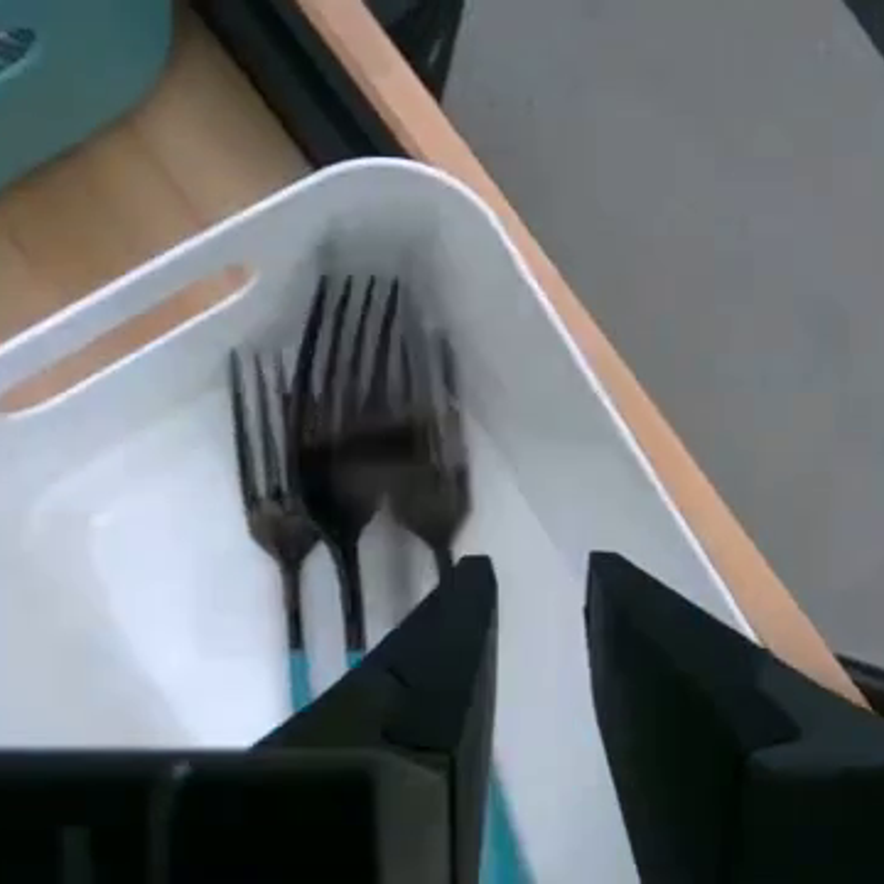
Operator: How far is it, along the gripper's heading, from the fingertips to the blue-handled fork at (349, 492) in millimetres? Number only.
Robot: 97
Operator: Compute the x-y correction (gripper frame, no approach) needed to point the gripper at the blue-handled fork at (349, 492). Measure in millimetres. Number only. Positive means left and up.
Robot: [+43, -30]
